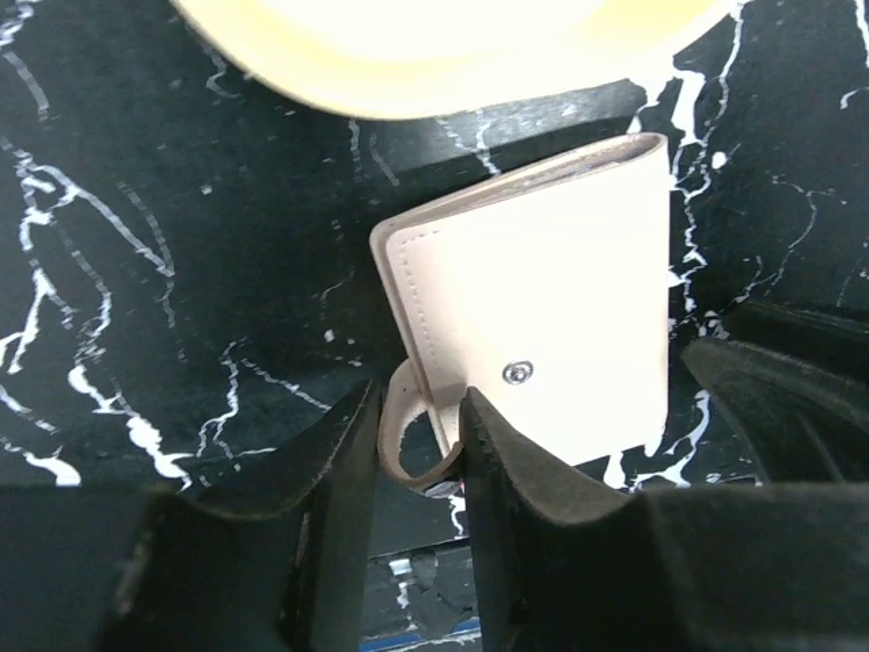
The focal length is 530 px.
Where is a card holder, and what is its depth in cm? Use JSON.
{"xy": [523, 279], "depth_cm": 13.6}
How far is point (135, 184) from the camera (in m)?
0.128
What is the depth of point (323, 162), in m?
0.131
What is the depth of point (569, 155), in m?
0.134
